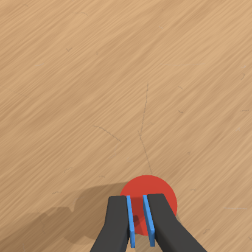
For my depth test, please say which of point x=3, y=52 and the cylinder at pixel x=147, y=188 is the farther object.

Point x=3, y=52

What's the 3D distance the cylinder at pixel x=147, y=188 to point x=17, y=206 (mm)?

90 mm

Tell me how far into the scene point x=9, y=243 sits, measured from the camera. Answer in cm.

19.7 cm

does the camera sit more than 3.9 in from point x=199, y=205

Yes

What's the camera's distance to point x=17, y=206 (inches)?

8.0 in

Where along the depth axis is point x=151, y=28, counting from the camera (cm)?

23.6 cm

